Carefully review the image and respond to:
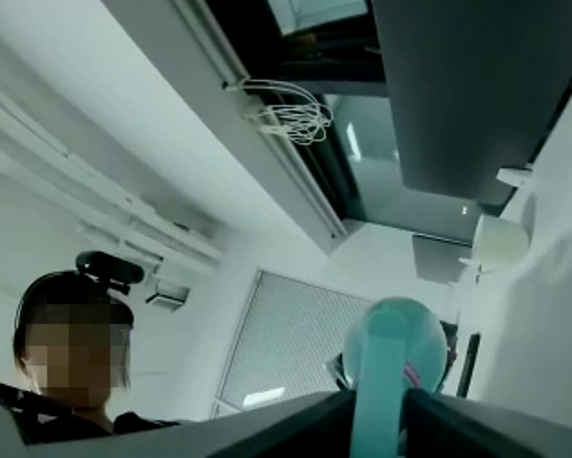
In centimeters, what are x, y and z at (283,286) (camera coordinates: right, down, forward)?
(-3.2, 45.7, 220.1)

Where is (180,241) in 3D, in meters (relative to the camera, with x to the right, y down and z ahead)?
(-0.837, 0.089, 2.249)

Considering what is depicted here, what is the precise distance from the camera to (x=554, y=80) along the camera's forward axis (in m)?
0.199

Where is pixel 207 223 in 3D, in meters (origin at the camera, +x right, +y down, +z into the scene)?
(-0.743, -0.056, 2.711)

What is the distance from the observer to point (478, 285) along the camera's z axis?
656 mm

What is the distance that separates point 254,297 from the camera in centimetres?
227.5

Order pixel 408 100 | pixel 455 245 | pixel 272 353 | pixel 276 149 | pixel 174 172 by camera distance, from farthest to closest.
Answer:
pixel 272 353 > pixel 174 172 > pixel 276 149 > pixel 455 245 > pixel 408 100

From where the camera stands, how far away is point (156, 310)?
97.50 inches

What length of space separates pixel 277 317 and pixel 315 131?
4.971 feet

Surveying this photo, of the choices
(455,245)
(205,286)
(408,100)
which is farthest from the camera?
(205,286)

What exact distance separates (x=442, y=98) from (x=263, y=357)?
6.959ft

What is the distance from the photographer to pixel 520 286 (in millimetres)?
304

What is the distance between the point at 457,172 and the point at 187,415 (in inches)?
107.27

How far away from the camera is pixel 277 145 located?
129.6cm

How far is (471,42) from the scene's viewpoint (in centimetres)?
22.8

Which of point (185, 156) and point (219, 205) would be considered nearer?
point (185, 156)

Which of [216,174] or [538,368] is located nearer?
[538,368]

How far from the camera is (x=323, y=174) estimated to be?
1748mm

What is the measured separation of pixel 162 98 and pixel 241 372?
1.920 m

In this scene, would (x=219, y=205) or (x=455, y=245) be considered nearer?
(x=455, y=245)

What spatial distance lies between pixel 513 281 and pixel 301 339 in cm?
180.1

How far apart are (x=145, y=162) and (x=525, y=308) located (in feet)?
6.609

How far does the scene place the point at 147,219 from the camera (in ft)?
6.371
